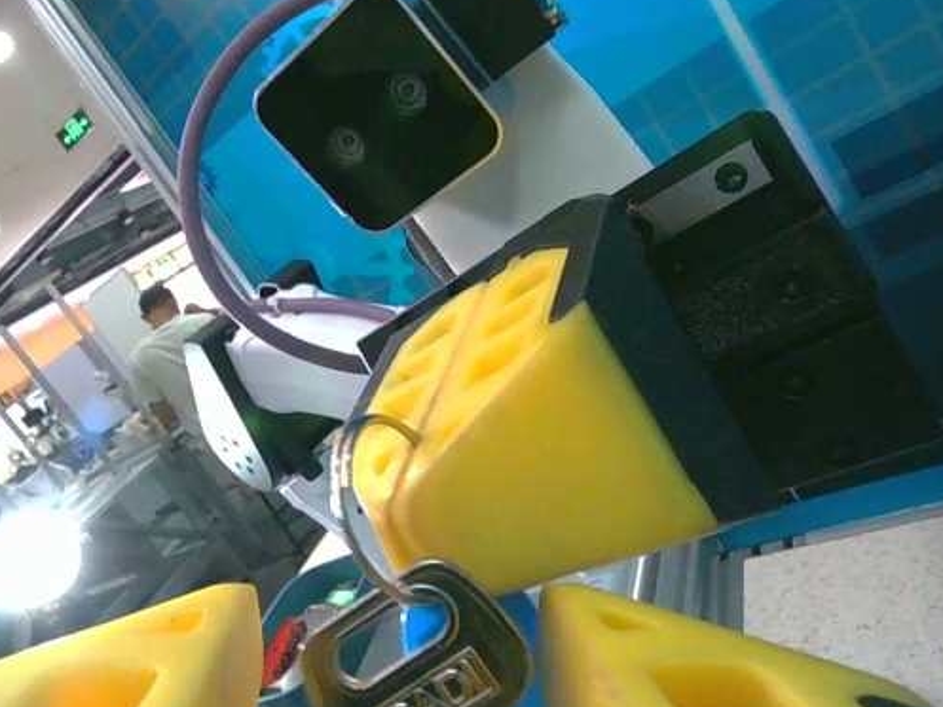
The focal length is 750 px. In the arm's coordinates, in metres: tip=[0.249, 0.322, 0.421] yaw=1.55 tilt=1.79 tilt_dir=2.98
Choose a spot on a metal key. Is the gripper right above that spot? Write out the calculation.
Metal key: pixel (418, 700)
Going straight down, the gripper lands at: (397, 618)
Offset right in the image ≈ -0.001 m
Offset up in the image ≈ -0.008 m
Image right, in the arm's axes = (cos(yaw), sin(yaw)) = (cos(1.55), sin(1.55)) = (0.021, 1.000)
Image up, in the arm's axes = (-sin(yaw), cos(yaw)) = (-1.000, 0.021)
Move = offset right × image right + offset up × image up = -0.001 × (0.021, 1.000) + (-0.008) × (-1.000, 0.021) = (0.008, -0.001) m
Goal = tip + move = (0.249, 0.322) + (0.008, -0.001) = (0.257, 0.321) m
Distance to move = √(0.008² + (-0.001)²) = 0.008 m
Lined up (within 0.02 m)? 0.008 < 0.02, so yes
